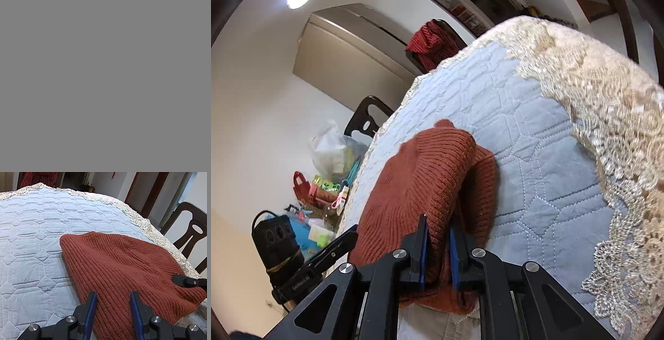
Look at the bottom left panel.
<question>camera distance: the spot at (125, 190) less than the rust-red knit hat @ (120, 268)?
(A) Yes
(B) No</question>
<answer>(B) No</answer>
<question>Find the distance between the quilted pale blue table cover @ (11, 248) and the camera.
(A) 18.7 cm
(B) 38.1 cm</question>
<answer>(A) 18.7 cm</answer>
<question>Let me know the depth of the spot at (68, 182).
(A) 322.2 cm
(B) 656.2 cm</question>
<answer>(A) 322.2 cm</answer>
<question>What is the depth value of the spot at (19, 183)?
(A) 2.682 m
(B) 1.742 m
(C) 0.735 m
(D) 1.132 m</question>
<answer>(C) 0.735 m</answer>
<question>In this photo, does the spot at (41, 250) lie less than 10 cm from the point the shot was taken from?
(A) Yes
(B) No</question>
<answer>(B) No</answer>
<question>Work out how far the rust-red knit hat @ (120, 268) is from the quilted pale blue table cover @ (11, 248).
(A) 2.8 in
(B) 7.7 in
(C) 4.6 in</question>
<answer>(B) 7.7 in</answer>
